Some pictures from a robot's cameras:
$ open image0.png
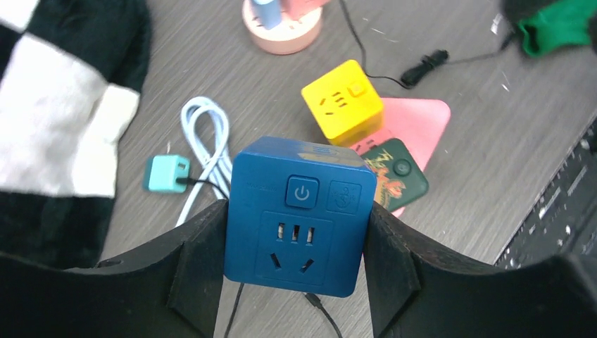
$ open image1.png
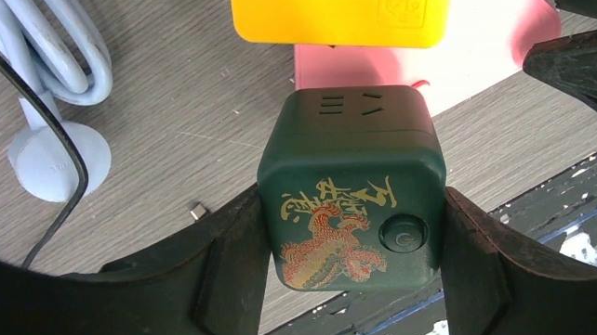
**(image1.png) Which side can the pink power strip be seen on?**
right

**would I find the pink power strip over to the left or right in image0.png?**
right

